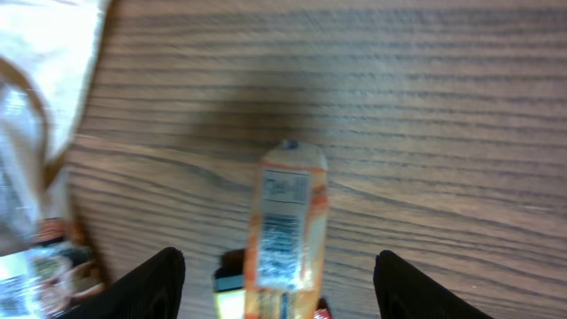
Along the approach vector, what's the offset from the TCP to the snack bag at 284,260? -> 0.8 cm
